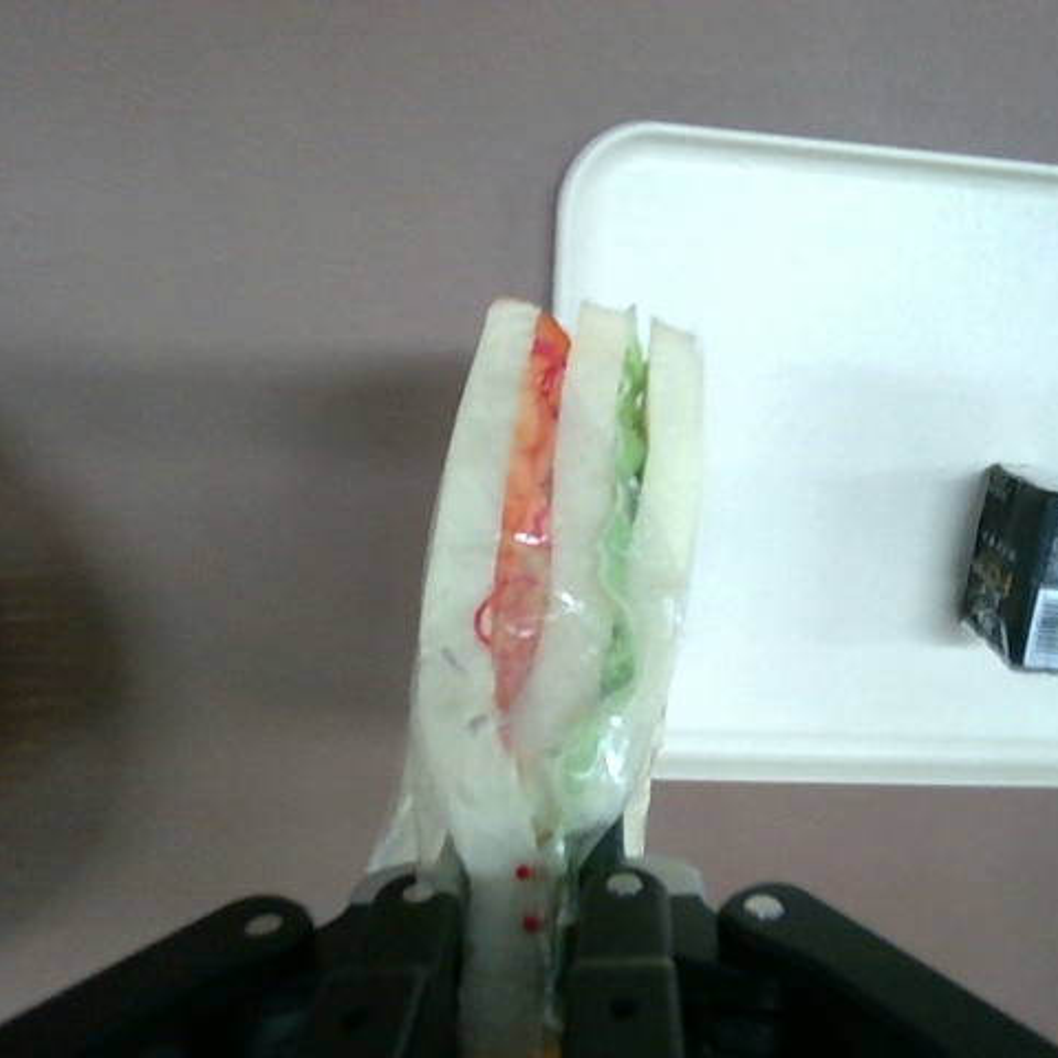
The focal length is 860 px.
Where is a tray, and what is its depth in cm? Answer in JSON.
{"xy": [911, 318], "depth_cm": 34.8}
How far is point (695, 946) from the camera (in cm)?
11.1
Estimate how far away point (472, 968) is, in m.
0.121
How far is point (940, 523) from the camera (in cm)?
37.3
